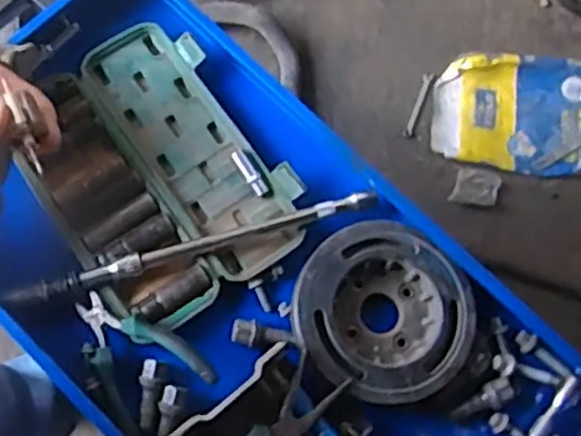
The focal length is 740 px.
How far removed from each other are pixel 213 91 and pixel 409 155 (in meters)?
0.719

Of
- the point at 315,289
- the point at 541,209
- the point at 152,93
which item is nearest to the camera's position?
the point at 315,289

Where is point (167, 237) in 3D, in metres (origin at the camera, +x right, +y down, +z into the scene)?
(-0.117, 0.018, 0.705)

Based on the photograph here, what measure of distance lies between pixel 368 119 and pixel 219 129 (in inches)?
28.72

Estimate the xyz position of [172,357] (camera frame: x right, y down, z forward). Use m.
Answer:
(-0.109, 0.129, 0.684)

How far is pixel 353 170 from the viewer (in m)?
0.725

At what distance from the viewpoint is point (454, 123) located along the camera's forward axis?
142.6 cm

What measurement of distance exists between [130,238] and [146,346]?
0.340 feet

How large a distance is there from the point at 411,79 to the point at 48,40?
0.854m

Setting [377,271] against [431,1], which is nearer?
[377,271]

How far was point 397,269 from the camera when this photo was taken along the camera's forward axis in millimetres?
706

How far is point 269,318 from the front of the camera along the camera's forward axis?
70.6 cm

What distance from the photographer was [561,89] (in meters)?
1.439

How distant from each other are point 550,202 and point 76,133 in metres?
0.954

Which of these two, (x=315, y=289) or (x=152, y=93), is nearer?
(x=315, y=289)

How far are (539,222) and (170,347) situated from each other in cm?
91.4

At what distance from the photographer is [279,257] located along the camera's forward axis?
71.5 cm

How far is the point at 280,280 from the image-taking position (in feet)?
2.342

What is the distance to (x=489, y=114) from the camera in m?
1.432

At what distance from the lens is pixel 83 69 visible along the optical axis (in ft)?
2.458

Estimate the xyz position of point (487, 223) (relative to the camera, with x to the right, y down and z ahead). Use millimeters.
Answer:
(361, 10, 1373)

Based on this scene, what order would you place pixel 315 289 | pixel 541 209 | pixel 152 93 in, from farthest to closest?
pixel 541 209 → pixel 152 93 → pixel 315 289

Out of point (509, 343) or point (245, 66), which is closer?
point (509, 343)
